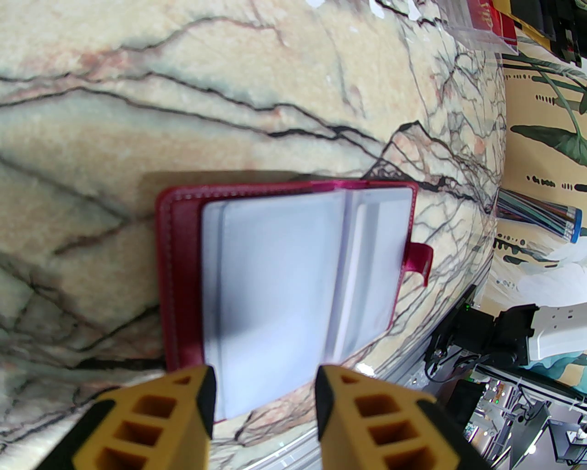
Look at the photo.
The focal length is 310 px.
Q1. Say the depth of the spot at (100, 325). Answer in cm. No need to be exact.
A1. 8cm

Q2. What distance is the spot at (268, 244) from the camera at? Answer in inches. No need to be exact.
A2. 4in

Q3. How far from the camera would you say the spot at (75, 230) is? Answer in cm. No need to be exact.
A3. 7cm

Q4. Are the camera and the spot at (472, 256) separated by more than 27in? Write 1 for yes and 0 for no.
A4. 0

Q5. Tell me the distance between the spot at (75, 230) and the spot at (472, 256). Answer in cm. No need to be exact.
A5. 46cm

